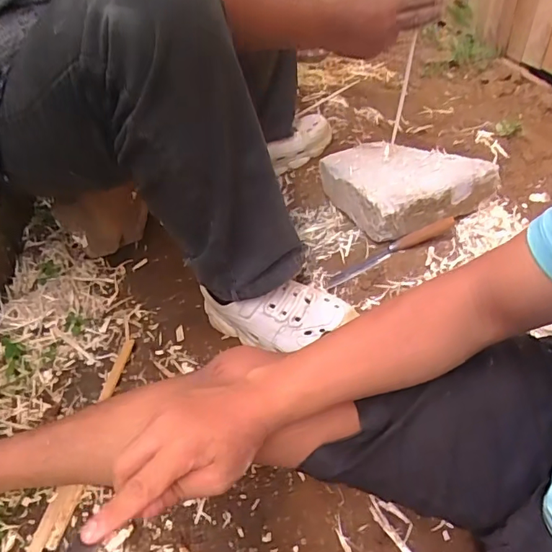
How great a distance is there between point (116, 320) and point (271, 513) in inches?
16.67

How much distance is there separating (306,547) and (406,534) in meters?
0.114

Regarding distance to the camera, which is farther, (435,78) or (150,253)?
(435,78)

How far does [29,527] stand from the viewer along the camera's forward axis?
62.0 centimetres

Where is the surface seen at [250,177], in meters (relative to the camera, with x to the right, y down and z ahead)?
(-0.029, -0.109, 0.546)

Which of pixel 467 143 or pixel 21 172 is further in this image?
pixel 467 143

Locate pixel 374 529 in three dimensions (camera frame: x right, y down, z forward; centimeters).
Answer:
(11.2, 28.9, 55.8)

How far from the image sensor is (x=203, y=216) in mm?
561

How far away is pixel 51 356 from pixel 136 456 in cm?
50.6

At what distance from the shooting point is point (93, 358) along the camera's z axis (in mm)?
785

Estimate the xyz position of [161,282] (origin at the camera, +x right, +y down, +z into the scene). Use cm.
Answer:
(-20.8, 1.2, 89.2)

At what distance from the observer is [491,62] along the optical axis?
5.650ft

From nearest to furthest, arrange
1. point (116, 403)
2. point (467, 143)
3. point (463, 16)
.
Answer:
point (116, 403)
point (467, 143)
point (463, 16)

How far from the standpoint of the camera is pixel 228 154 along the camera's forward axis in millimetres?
510

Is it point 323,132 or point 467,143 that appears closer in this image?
point 323,132

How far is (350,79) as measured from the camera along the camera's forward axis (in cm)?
147.1

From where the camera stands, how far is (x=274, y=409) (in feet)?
1.266

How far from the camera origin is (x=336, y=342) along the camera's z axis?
427 millimetres

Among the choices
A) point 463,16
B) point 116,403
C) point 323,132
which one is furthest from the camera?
point 463,16

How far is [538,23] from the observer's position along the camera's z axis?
160.3 cm

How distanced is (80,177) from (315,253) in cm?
38.3

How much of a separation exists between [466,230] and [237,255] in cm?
40.4

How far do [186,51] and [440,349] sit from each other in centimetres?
34.9
